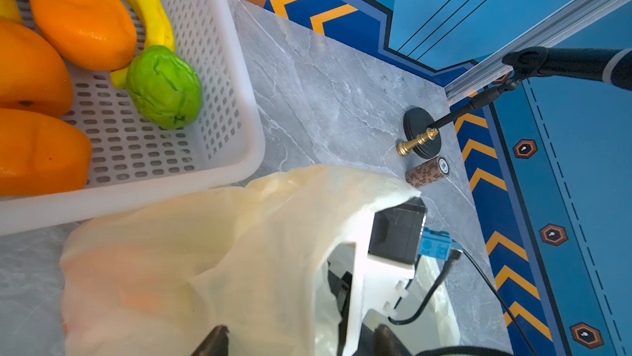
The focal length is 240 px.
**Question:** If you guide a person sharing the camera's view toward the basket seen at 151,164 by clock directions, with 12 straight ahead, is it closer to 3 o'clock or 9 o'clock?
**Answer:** 9 o'clock.

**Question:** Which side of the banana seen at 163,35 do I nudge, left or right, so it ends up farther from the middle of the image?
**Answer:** Right.

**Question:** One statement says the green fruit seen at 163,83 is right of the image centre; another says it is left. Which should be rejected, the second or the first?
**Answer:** The first.

